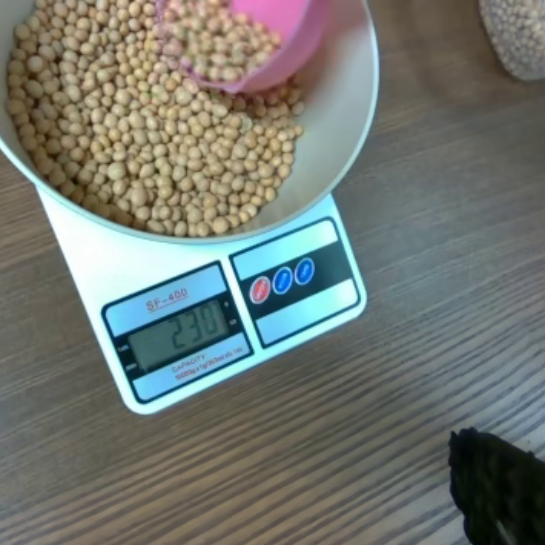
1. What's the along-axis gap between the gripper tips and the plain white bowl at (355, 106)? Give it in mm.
Close to 158 millimeters.
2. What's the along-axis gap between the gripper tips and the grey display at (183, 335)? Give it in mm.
Close to 152 millimeters.
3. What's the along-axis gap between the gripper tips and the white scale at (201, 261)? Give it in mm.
Close to 172 millimeters.
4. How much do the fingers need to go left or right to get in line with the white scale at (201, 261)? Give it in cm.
It's 1.7 centimeters left.
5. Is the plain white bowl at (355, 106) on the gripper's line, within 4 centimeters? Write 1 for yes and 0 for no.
0
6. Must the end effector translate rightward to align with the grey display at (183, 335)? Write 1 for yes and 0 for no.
0
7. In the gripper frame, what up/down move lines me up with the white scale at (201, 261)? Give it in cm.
You'd move 3.8 centimeters down.
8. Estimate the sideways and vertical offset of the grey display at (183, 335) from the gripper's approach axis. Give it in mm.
It's 26 millimeters left and 72 millimeters down.
